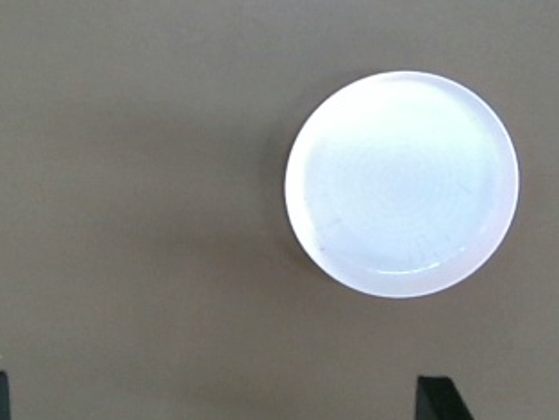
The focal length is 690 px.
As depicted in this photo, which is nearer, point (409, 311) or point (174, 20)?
point (174, 20)

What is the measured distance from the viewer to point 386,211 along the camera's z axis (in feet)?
1.881

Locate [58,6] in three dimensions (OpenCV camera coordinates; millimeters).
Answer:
(-177, -163, 535)

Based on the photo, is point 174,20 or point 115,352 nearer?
point 174,20

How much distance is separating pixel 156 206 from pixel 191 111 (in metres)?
0.086

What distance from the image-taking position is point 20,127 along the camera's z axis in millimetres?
562

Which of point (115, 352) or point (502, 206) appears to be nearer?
point (502, 206)

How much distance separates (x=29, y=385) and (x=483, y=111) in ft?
1.493

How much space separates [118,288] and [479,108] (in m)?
0.335

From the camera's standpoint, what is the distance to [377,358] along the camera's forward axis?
0.614m

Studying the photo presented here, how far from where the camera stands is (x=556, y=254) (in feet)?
1.923

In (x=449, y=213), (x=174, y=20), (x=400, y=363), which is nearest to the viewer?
(x=174, y=20)

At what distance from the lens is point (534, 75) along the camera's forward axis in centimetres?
54.6

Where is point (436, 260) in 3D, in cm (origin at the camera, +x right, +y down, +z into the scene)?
(13.1, 4.0, 58.5)

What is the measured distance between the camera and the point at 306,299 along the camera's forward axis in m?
0.600

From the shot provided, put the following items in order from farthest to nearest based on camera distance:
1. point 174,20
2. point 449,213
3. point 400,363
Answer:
point 400,363, point 449,213, point 174,20

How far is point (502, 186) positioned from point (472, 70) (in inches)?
3.80

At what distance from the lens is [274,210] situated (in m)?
0.579

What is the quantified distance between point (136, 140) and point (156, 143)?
1.6cm

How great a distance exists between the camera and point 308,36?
0.540 meters

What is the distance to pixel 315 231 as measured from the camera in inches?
22.76

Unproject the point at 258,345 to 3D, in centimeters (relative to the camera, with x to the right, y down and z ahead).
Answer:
(-1.9, 11.6, 61.2)

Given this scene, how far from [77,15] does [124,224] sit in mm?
176
